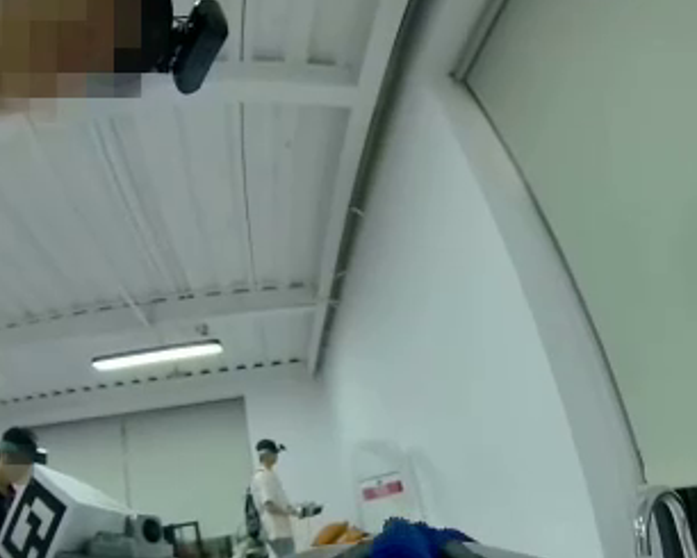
Prompt: Now find how far the spot at (297,203) is from the spot at (648,310). (Unit: meters) Return JSON.
Response: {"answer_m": 2.123}

Prompt: Camera-to-spot at (297,203) range? (Unit: meters) Return JSON.
Response: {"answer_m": 2.402}

Prompt: What's the camera depth reading for the spot at (641,376)? (Unit: meters) Return JSON.
Response: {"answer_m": 0.615}

Prompt: Find the distance between the spot at (648,310) and the camera. (Unit: meters) Return JSON.
Response: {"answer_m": 0.617}

Prompt: Estimate how far from the lens the spot at (454,176) is. (Unit: meters) Return JSON.
Response: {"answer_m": 1.183}

Prompt: How much distance separates the camera from the spot at (176,333)? (Unit: meters) Return JSON.
Response: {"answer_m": 3.513}

Prompt: distance between the spot at (454,176) and the spot at (627,279)? (Unit: meters) Return JSON.
Response: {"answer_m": 0.672}

